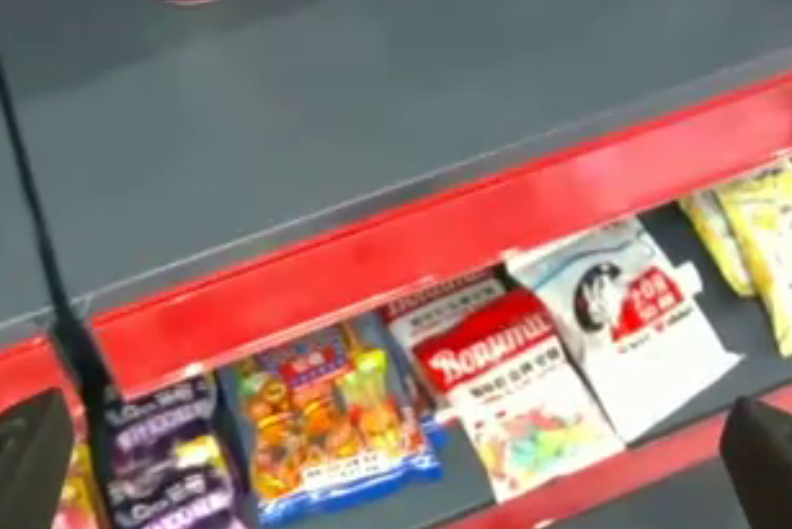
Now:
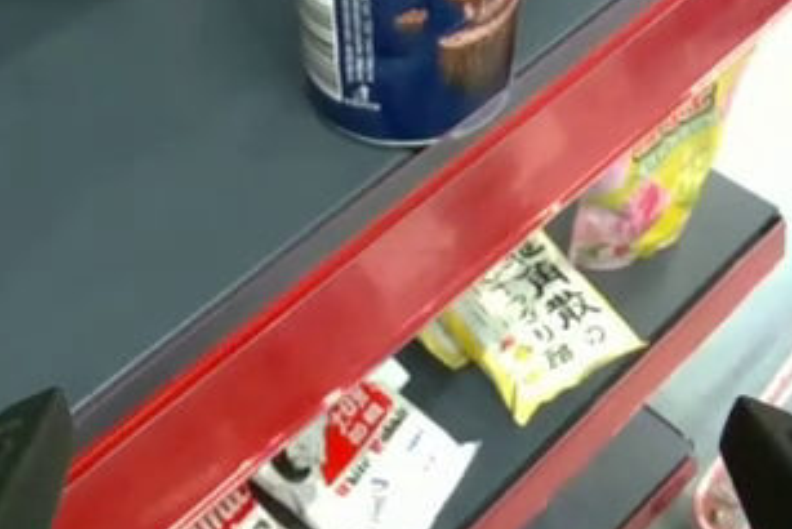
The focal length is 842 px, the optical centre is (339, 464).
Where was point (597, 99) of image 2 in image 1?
out of view
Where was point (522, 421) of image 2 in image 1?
[785, 353]
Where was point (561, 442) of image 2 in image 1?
out of view
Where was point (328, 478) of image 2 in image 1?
[614, 338]
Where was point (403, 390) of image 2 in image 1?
[696, 296]
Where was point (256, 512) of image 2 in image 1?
[551, 341]
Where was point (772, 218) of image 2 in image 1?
out of view
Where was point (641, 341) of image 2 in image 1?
out of view
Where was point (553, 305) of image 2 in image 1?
out of view
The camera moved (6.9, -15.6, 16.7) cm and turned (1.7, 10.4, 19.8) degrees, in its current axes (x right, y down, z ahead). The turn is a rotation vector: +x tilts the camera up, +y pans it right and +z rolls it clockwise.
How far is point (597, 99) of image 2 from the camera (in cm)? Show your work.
Match in image 1: out of view, so can't triangulate
Estimated depth ≈ 27.2 cm
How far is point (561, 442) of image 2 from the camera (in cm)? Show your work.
Match in image 1: out of view, so can't triangulate
Estimated depth ≈ 67.2 cm
